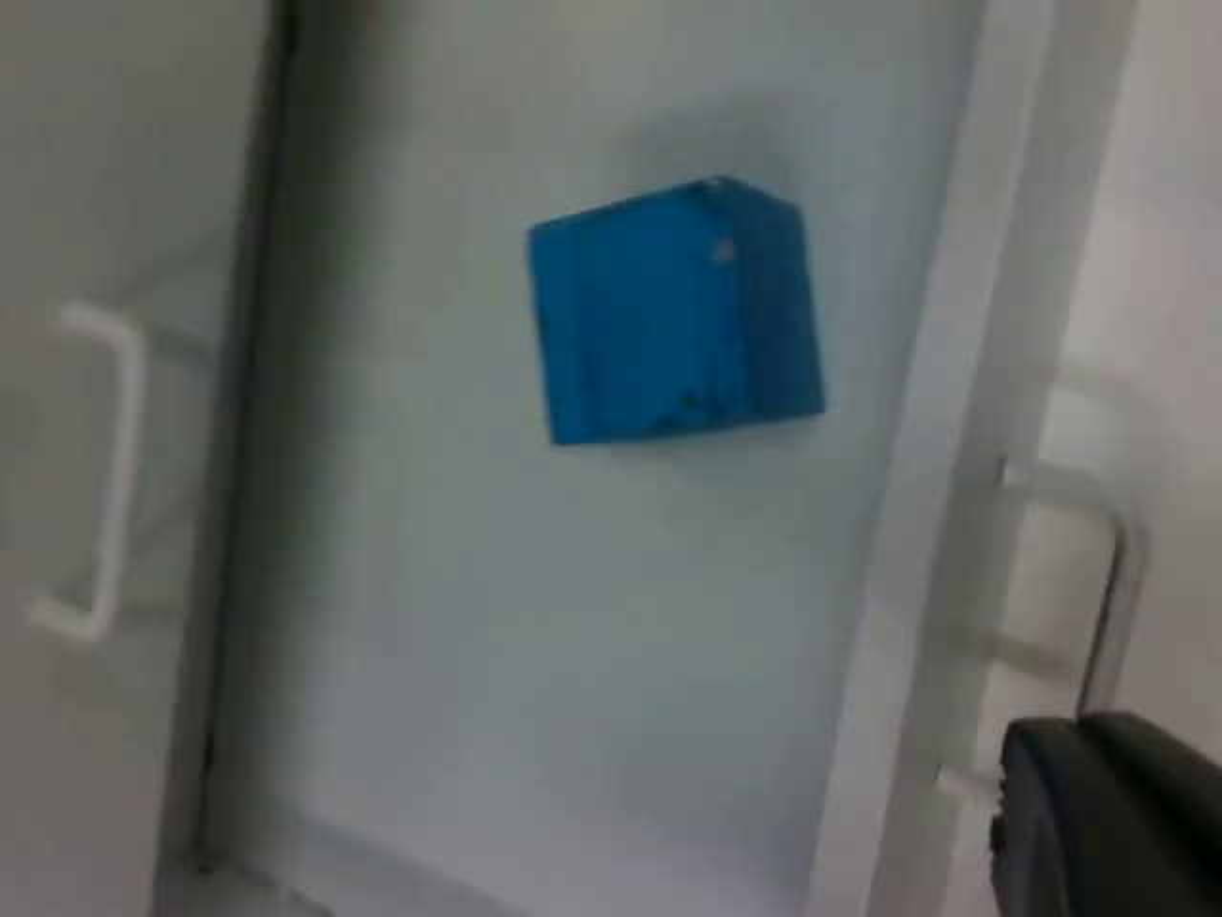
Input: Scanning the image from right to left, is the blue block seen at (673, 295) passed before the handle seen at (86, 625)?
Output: Yes
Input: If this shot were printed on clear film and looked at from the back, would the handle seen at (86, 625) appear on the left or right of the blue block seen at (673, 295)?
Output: Right
